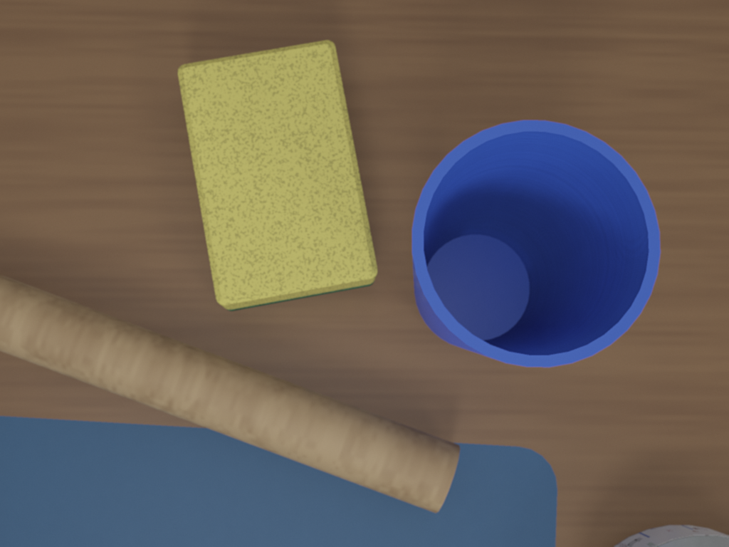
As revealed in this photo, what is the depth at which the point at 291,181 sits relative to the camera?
0.342m

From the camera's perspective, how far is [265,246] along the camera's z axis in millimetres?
339

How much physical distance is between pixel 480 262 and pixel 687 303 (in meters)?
0.080

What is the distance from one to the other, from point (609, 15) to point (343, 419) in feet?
0.616

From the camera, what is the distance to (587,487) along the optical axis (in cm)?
35.9

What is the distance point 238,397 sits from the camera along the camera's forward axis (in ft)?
1.096

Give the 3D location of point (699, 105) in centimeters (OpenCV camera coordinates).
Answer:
(12.9, -6.5, 37.9)

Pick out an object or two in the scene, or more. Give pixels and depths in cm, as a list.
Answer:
- sponge (277, 176): 34.2 cm

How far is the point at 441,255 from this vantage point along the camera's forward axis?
0.364m

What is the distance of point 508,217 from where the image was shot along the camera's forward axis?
13.30 inches

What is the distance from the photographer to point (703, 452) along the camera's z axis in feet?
1.189

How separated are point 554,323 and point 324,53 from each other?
0.411 feet

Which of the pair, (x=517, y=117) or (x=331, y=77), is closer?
(x=331, y=77)

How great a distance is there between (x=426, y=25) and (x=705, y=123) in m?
0.114

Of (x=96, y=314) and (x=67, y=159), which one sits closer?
(x=96, y=314)

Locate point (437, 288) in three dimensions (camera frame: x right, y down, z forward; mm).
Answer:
(27, 5, 363)

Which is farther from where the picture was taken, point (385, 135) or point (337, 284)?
point (385, 135)

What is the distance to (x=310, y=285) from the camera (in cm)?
33.8
